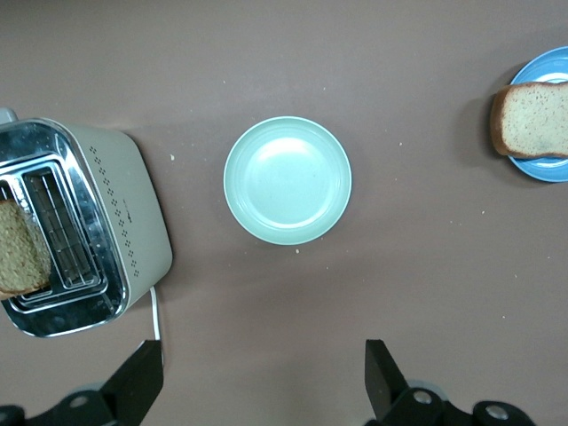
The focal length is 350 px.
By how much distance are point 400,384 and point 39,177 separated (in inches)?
17.56

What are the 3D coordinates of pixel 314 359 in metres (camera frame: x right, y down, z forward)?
(0.049, 0.253, 0.606)

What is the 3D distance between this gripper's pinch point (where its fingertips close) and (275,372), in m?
0.496

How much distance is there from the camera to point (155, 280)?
501 millimetres

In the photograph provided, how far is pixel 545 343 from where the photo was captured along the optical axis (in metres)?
0.597

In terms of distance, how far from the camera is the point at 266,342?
0.601 m

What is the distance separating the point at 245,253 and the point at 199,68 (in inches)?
11.81

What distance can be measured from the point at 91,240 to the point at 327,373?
44.6cm

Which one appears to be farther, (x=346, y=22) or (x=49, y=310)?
(x=346, y=22)

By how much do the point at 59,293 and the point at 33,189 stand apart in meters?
0.123

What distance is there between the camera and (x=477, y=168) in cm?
54.8

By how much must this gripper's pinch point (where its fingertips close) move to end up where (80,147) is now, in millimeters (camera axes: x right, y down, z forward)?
(-222, -140, 219)

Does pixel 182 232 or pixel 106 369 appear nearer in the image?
pixel 182 232

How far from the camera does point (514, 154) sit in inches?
19.85

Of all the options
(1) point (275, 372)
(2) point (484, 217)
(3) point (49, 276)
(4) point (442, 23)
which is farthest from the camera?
(1) point (275, 372)

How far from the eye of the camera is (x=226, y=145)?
54.6 centimetres

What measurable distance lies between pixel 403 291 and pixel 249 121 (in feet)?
1.247

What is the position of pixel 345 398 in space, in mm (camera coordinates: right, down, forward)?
(106, 328, 618)

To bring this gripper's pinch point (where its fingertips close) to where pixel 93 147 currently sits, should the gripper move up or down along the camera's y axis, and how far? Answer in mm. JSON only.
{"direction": "up", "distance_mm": 145}

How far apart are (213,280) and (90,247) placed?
231 mm

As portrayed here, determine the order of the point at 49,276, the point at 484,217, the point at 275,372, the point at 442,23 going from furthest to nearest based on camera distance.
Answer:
1. the point at 275,372
2. the point at 484,217
3. the point at 442,23
4. the point at 49,276

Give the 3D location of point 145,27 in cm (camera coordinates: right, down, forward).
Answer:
(-21.4, -28.8, 51.7)

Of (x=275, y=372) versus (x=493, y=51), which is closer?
(x=493, y=51)

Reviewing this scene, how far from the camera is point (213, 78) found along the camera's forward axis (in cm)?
52.9

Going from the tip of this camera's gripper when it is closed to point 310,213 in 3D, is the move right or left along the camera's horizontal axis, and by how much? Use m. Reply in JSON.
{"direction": "right", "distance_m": 0.048}

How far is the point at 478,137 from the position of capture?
1.772 feet

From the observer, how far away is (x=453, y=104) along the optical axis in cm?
53.2
